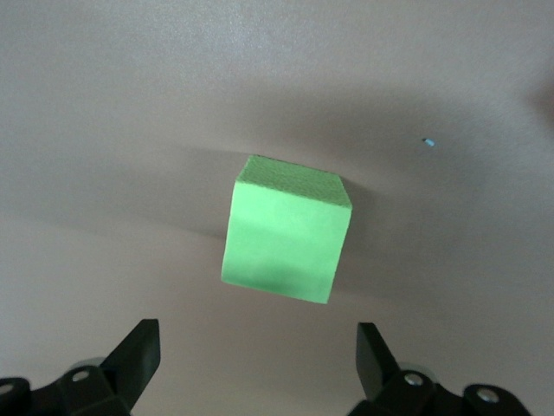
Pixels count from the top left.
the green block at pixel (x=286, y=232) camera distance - 6.8 inches
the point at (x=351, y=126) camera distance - 8.1 inches
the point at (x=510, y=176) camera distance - 8.3 inches
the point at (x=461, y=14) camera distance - 7.0 inches
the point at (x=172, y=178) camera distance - 9.0 inches
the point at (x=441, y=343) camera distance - 10.4 inches
